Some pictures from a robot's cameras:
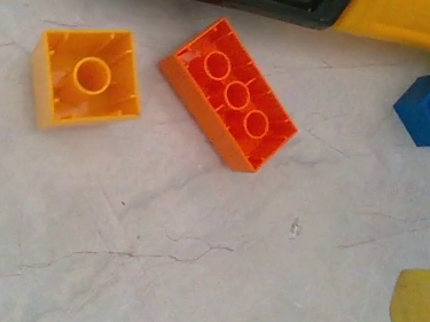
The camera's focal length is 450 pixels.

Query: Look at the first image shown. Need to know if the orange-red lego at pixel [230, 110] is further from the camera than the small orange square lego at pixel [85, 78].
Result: yes
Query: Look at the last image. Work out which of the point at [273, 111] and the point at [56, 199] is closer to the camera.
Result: the point at [56, 199]
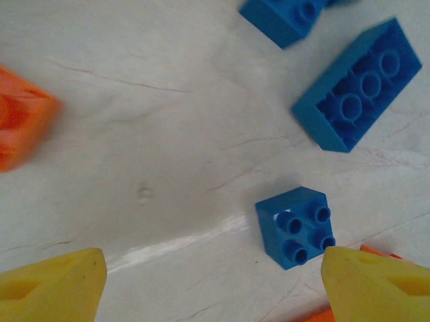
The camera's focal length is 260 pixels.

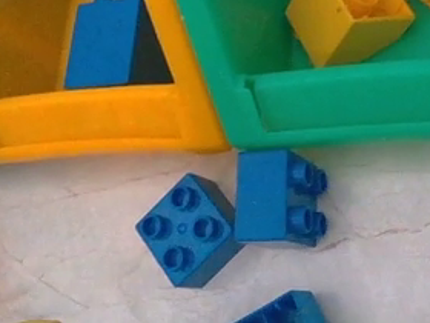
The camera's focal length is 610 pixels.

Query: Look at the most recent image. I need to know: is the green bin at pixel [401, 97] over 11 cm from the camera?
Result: yes
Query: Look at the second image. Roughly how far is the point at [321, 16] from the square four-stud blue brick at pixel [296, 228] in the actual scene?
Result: 11.4 cm
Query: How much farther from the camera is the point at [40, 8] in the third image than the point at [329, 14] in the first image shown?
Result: 8.6 cm
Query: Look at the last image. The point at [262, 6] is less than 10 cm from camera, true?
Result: no
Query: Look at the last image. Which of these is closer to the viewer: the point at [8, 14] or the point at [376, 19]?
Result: the point at [376, 19]
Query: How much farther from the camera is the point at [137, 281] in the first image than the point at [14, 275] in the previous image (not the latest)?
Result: 13.1 cm
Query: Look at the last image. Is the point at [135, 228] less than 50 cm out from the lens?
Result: yes
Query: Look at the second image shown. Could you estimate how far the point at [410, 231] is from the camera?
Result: 18.1 cm
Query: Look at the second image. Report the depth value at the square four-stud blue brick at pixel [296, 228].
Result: 12.7 cm
